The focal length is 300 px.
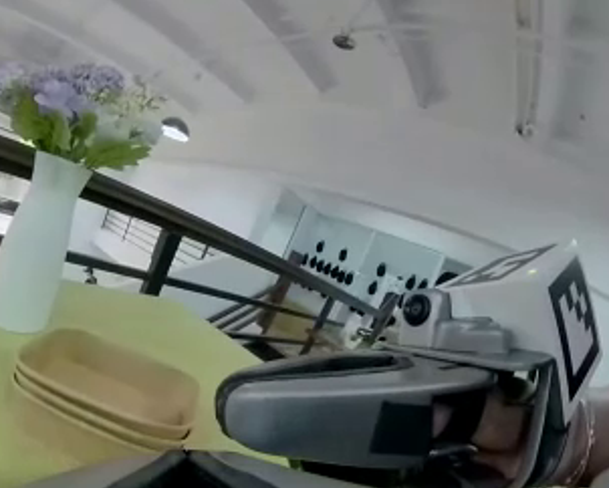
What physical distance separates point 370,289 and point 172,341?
17.140 ft

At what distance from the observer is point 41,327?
29.1 cm

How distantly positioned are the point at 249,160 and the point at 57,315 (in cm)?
476.3

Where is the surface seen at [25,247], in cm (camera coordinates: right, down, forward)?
(-32.2, -1.1, 26.1)

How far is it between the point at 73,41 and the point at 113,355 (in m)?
5.098

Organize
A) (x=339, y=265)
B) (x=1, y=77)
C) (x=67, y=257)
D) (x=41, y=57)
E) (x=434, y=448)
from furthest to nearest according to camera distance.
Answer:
1. (x=339, y=265)
2. (x=41, y=57)
3. (x=67, y=257)
4. (x=1, y=77)
5. (x=434, y=448)

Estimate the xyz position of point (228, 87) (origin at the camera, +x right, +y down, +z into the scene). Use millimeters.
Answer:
(-1005, -2434, 4502)

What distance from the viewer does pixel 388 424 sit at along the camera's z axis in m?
0.103

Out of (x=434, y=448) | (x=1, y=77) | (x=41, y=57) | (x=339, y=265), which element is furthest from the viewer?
(x=339, y=265)

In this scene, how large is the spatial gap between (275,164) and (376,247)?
2268 mm

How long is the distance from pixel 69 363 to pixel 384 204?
4108 millimetres

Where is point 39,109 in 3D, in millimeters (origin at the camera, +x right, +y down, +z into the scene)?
(-252, -156, 228)

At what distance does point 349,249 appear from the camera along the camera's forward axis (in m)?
5.823

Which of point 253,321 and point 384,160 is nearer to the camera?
point 253,321

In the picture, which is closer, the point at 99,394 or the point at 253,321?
the point at 99,394

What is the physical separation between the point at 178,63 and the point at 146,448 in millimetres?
5068

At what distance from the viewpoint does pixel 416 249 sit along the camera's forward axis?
5.372m

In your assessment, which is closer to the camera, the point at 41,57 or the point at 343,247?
the point at 41,57

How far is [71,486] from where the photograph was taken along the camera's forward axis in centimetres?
4.9

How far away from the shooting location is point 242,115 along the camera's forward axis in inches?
197.72

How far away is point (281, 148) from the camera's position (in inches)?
185.84

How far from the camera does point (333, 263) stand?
5863mm

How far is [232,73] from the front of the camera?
14.009 ft
